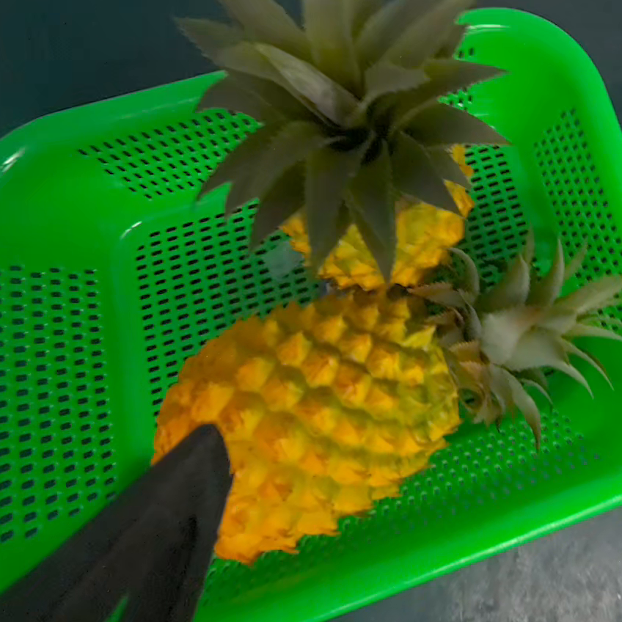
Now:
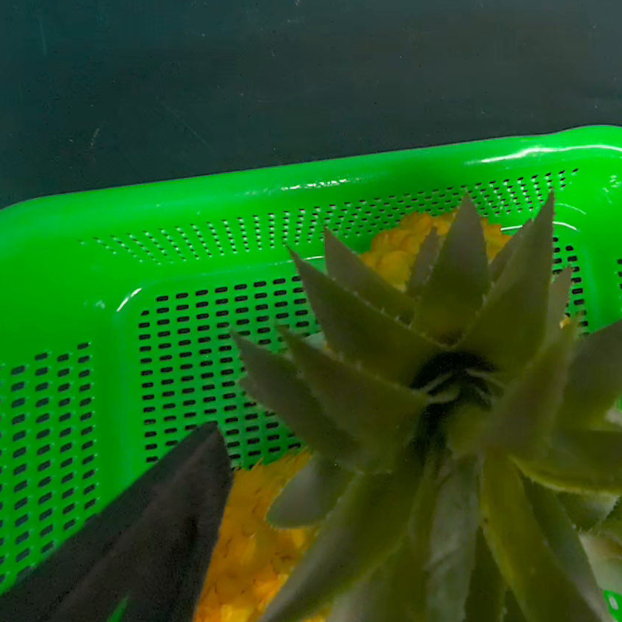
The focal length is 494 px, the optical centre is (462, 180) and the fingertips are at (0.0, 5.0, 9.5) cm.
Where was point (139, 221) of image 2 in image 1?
[129, 126]
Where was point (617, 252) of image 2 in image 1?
[532, 136]
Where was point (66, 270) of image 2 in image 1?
[71, 182]
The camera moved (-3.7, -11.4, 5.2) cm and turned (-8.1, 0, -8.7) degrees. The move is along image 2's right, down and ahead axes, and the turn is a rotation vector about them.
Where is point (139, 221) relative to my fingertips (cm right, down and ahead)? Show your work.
Same point in image 1: (129, 126)
Lens distortion: small
With the camera's turn undone = (129, 126) rotated by (8.1, 0, 8.7) degrees = (136, 2)
Shift in y = 2 - 221 = -219 px
Pixels from centre = 2 - 180 = -178 px
Depth = (focal length · move down - pixels from centre · move ahead) / shift = (494 · (-11.4) - (-178) · 5.2) / (-219) = (-5631.6 - (-925.6)) / (-219) = -4706 / (-219) = 21.5 cm
Right of the camera = (x - centre x) · depth / focal length = (139 - 462) · 21.5 / 494 = -14.1 cm
Down from the camera = (y - centre y) · depth / focal length = (221 - 180) · 21.5 / 494 = 1.8 cm
From the fingertips = (right, down, depth) - fingertips = (-14.1, 1.8, 21.5) - (0.0, 5.0, 9.5) = (-14.1, -3.2, 12.0) cm
Is that point where the fingertips would close? no
